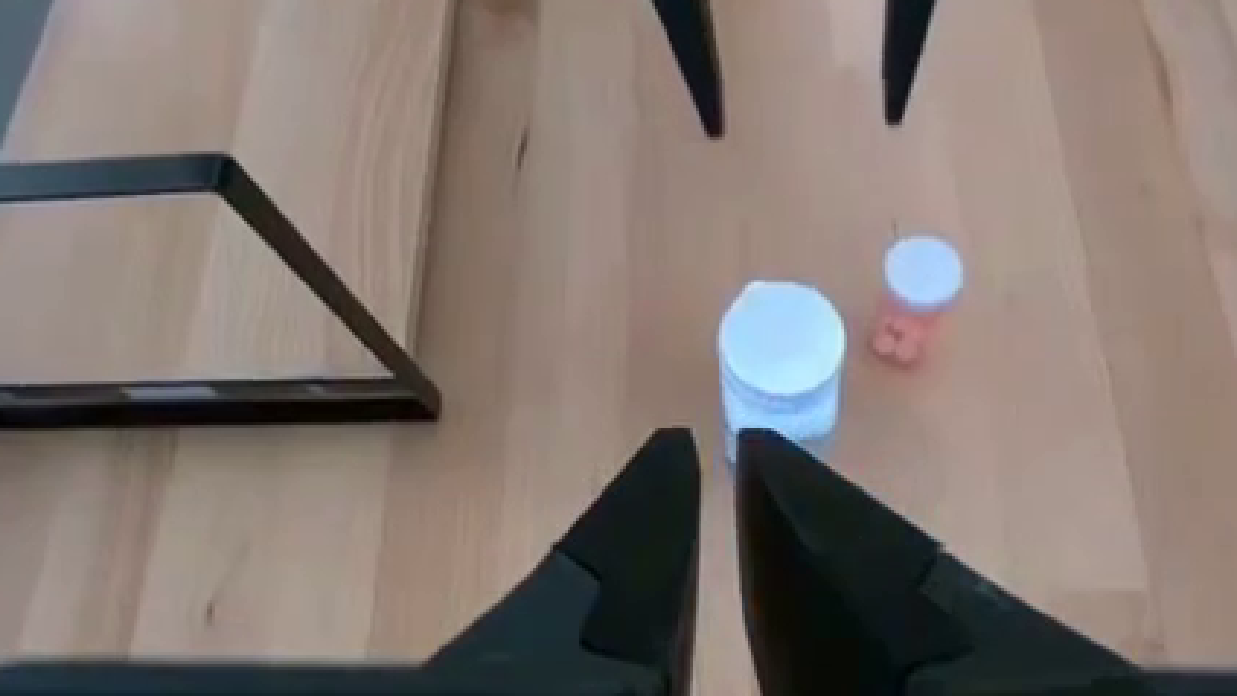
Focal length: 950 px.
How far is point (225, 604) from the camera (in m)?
0.362
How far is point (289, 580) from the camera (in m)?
0.363
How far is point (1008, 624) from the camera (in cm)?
6.4
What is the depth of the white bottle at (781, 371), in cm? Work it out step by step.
True size ≈ 3.6 cm
Edge pixels: (720, 371), (839, 371)
Size in pixels = 839 - 720 = 119 px
Depth = focal length * true size / size in pixels = 950 * 3.6 / 119 = 28.7 cm
